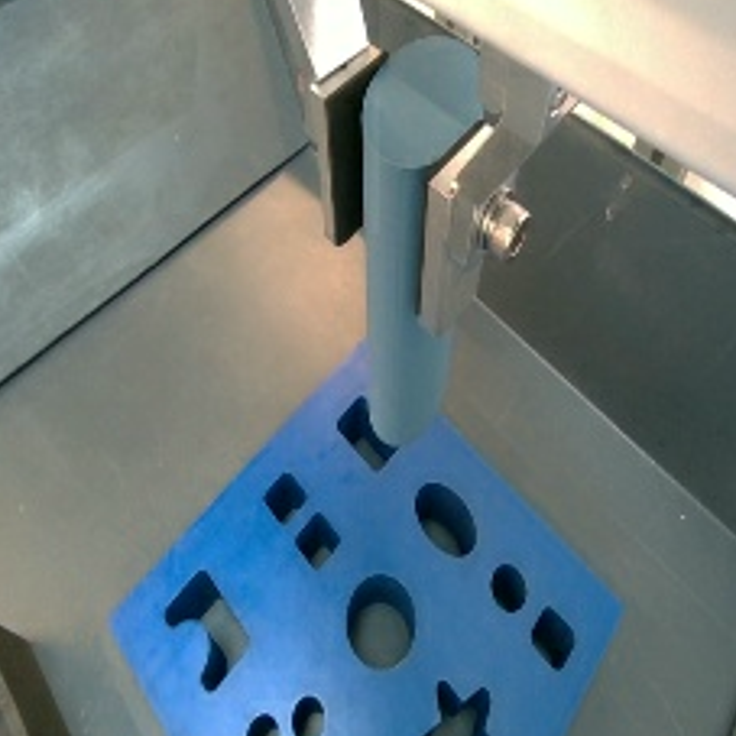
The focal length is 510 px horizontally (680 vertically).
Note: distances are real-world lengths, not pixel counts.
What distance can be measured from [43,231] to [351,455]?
300 millimetres

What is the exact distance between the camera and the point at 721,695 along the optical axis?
1.105 ft

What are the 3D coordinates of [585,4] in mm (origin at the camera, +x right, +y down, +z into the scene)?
(27, -34, 62)

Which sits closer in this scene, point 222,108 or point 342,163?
point 342,163

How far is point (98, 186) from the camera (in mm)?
441

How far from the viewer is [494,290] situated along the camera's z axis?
466 mm

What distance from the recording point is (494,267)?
458 mm

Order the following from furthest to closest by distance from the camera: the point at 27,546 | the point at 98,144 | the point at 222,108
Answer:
the point at 222,108 > the point at 98,144 > the point at 27,546

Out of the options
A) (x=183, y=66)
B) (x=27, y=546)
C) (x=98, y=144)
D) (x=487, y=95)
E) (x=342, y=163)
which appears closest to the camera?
(x=487, y=95)

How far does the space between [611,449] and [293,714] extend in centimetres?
29.1

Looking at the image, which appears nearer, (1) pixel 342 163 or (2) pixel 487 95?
(2) pixel 487 95

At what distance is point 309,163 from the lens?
1.852 ft

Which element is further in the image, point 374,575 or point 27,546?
point 27,546

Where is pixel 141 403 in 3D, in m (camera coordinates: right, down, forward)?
(-0.193, 0.023, 0.430)

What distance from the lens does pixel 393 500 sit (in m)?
0.34

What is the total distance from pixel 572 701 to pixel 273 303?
338mm

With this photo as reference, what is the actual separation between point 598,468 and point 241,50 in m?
0.44

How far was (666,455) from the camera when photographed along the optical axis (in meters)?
0.40

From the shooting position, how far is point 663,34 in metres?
0.06

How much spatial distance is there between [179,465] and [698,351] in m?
0.40

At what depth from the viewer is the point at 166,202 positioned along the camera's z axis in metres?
0.49

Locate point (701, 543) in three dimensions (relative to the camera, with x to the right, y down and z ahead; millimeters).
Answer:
(254, 100, 381)

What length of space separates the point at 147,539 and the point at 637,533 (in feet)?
1.22
